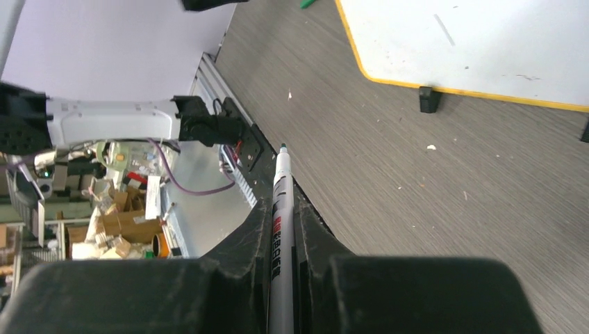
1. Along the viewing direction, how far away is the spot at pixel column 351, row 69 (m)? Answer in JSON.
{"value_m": 0.443}
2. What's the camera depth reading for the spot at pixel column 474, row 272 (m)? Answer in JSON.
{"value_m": 0.034}
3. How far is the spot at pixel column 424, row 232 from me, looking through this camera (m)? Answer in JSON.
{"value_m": 0.354}
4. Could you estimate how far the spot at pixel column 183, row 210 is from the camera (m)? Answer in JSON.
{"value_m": 0.914}
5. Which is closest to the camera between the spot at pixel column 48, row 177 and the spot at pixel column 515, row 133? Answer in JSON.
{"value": "spot at pixel column 515, row 133"}
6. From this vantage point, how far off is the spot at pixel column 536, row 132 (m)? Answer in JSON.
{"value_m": 0.276}
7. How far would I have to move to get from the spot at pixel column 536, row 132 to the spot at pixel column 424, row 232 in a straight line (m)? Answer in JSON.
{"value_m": 0.151}
